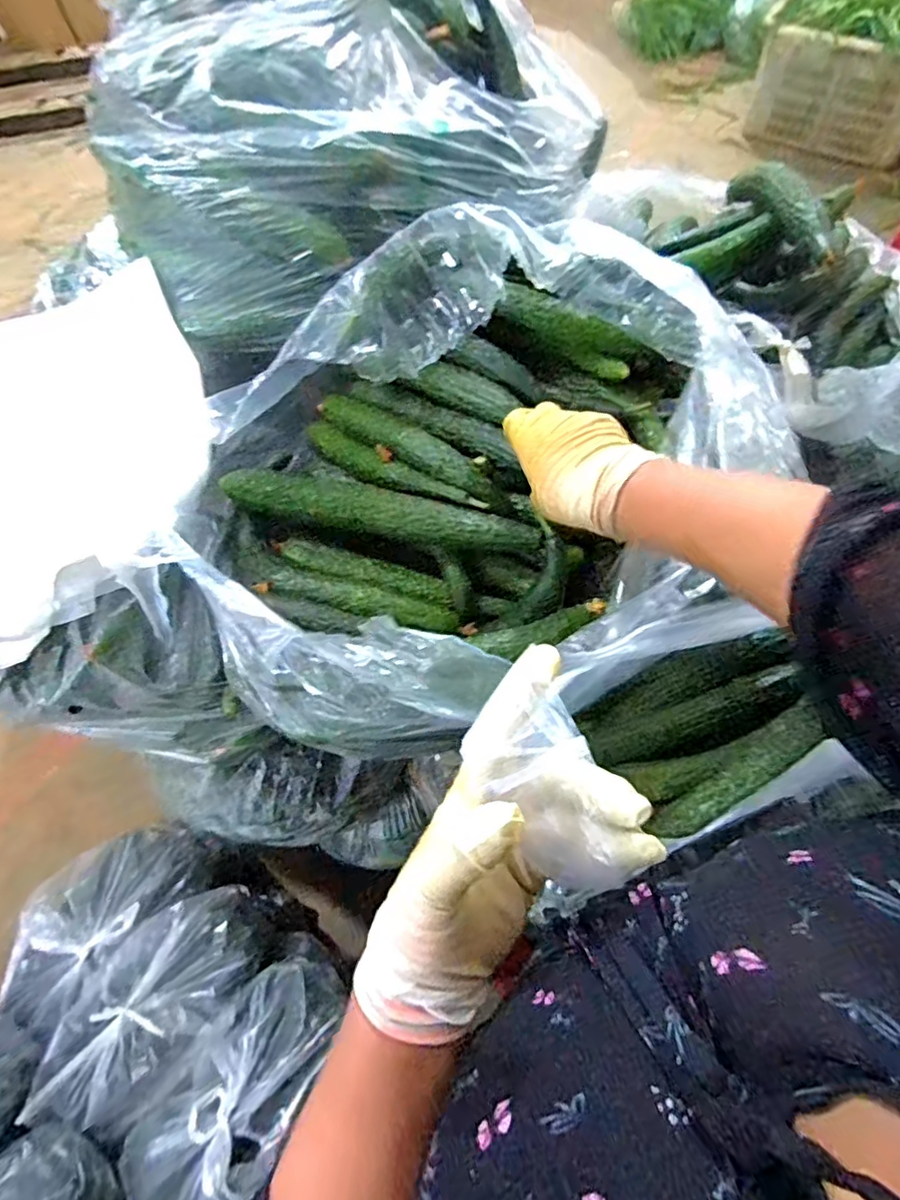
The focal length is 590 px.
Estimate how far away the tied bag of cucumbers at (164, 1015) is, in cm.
86.4
